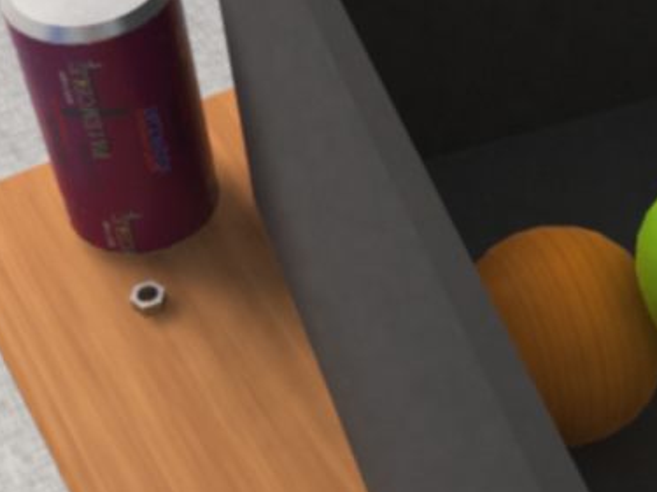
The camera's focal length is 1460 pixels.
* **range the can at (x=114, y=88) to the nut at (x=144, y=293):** 9 cm.
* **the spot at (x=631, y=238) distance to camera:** 60 cm.
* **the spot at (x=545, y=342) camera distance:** 48 cm.
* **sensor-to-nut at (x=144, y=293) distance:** 60 cm.
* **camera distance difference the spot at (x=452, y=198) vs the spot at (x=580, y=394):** 14 cm.
